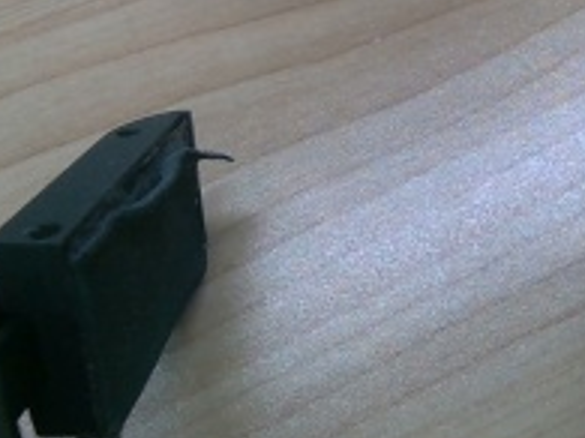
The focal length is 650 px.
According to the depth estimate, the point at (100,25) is 0.13 metres from the camera.
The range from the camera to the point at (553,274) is 0.10 metres.
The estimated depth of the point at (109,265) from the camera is 0.07 metres.
